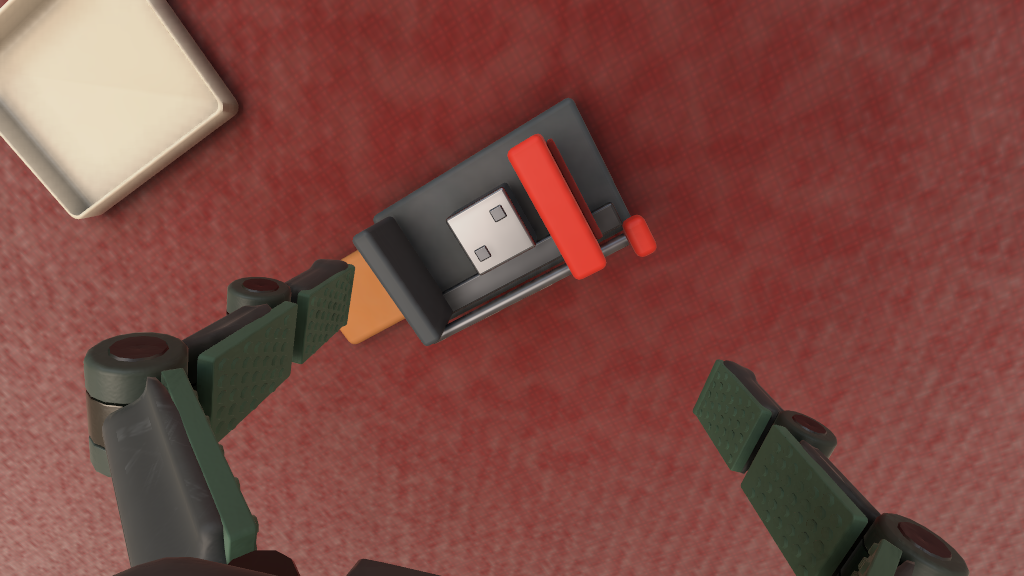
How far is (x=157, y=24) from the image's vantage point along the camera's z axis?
41.4 centimetres

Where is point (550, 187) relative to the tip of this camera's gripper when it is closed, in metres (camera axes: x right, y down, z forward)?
(0.019, -0.088, 0.130)

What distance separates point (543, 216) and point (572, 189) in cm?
5.1

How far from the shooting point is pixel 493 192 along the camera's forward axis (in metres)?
0.38

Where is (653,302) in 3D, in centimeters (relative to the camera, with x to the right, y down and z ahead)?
(15.2, 1.6, 47.5)

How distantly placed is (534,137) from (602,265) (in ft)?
0.33

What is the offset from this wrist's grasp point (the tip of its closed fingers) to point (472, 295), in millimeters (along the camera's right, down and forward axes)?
(-46, -13, 272)

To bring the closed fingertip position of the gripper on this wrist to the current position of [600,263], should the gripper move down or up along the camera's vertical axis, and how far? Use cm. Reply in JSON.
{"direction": "up", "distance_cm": 3.7}

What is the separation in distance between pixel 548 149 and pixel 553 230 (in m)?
0.06

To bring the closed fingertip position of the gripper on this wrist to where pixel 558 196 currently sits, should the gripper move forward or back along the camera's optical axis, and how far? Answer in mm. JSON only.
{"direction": "forward", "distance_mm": 132}

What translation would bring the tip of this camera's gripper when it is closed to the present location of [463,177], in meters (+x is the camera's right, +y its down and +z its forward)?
(-0.052, -0.122, 0.242)

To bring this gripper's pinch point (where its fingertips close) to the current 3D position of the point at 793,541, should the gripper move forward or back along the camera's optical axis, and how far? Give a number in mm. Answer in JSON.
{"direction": "back", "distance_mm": 56}

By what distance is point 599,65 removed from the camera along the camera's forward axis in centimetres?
40.3

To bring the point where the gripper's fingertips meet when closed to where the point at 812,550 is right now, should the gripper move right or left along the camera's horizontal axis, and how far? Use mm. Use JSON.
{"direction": "right", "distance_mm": 65}

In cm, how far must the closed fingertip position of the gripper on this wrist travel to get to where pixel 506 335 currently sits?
33.4

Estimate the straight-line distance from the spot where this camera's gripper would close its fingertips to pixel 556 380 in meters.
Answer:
0.36

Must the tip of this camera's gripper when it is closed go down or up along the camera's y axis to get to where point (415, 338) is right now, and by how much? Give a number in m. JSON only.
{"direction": "down", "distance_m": 0.038}

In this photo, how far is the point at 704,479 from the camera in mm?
549

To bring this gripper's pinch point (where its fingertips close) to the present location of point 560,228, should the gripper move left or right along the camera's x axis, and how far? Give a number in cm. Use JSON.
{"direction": "right", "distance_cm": 2.7}

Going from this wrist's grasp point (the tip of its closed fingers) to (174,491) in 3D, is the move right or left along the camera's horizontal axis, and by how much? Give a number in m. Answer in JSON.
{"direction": "left", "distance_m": 0.058}
